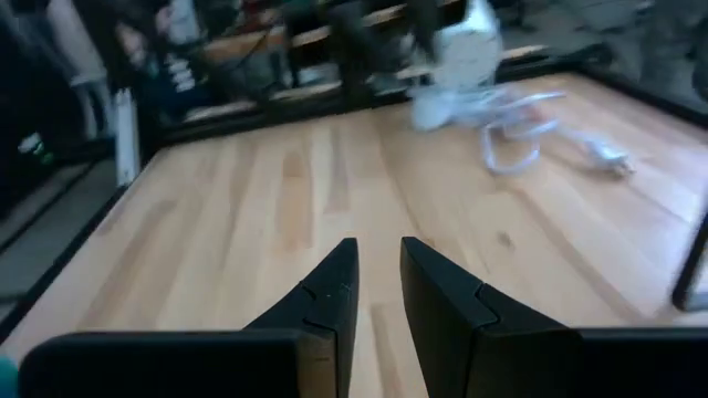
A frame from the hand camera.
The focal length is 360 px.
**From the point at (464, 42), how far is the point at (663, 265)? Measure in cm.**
Roughly 30.9 centimetres.

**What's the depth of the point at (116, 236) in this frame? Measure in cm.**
Roughly 42.3 centimetres.

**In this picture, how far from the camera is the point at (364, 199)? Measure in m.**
Roughly 0.403 metres.

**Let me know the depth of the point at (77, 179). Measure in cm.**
Roughly 57.9 centimetres.

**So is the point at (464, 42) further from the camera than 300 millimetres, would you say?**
Yep.

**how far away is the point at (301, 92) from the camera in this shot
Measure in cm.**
Roughly 66.5 centimetres.

